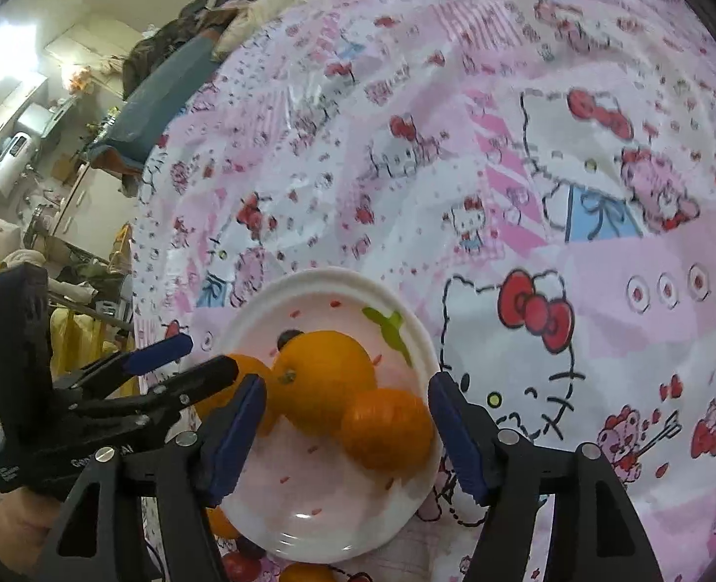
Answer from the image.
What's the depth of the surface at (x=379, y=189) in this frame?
~21.7 cm.
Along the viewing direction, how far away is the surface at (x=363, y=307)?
~19.1 cm.
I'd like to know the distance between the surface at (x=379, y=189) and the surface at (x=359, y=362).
~12.8 cm.
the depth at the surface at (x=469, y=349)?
~14.6 cm.
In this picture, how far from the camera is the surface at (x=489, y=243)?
~16.0 cm.
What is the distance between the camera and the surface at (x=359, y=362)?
~15.9 cm.
